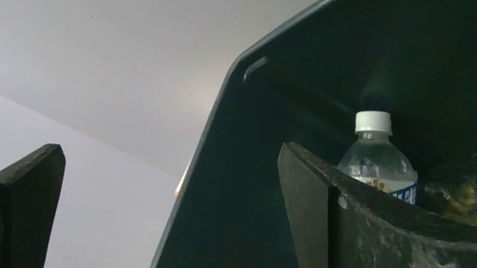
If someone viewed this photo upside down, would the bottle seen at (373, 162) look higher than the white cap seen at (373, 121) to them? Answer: yes
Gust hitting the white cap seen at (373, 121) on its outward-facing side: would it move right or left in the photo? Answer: left
